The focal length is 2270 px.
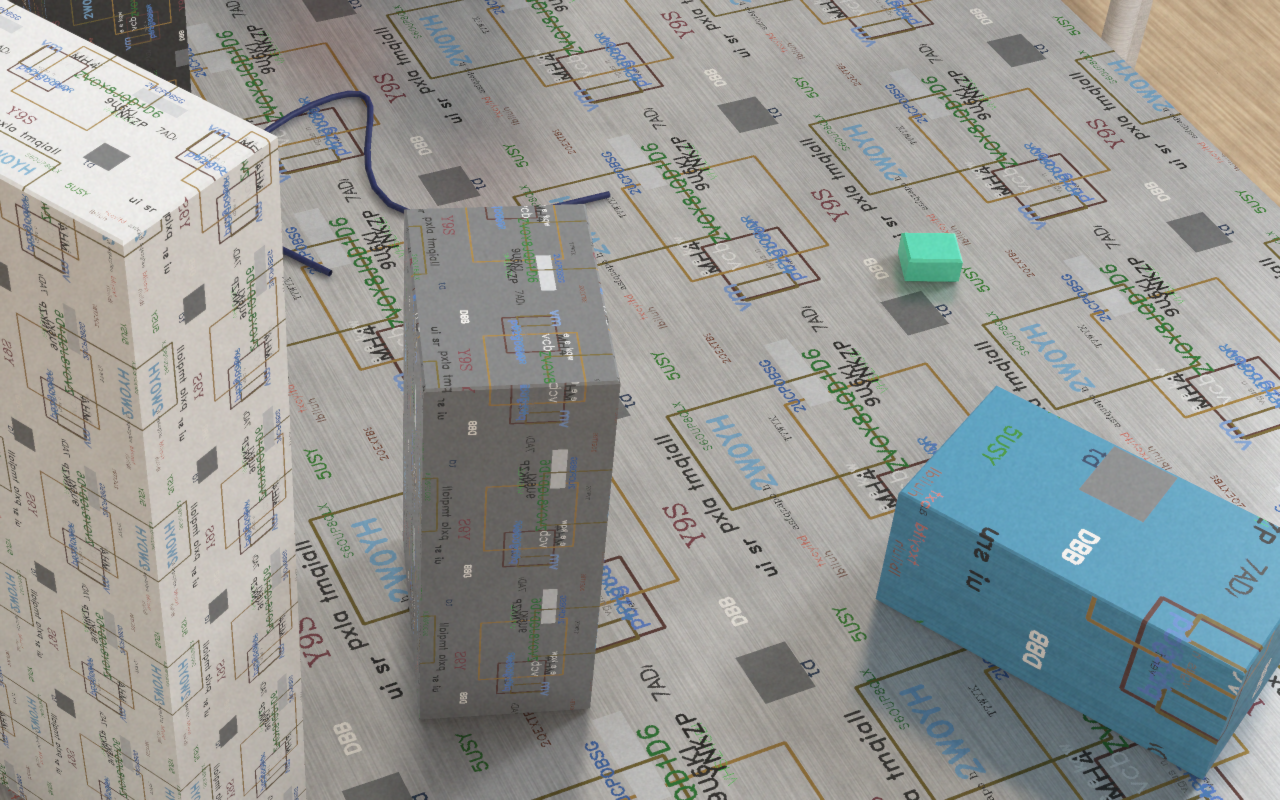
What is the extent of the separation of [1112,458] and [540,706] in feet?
0.765

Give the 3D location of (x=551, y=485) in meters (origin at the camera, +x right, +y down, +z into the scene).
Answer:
(-0.029, 0.028, 0.739)

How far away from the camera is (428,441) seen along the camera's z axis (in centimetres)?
71.7

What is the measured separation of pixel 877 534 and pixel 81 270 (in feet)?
1.351

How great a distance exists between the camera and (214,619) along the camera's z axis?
67.2cm

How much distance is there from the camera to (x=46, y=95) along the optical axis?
593 mm

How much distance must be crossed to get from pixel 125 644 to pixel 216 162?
0.166m

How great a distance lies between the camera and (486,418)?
71.4cm

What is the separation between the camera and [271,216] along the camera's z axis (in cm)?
60.2

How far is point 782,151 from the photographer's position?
1.075 metres

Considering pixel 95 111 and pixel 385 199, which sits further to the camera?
pixel 385 199

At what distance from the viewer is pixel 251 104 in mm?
1071

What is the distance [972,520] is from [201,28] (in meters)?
0.497

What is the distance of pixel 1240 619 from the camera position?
31.39 inches

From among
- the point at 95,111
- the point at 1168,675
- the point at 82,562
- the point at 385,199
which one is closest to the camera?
the point at 95,111

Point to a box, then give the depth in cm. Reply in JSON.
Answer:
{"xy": [505, 456], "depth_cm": 72.7}

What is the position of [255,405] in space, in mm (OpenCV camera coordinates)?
(-108, 2, 638)

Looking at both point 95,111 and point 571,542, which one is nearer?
point 95,111
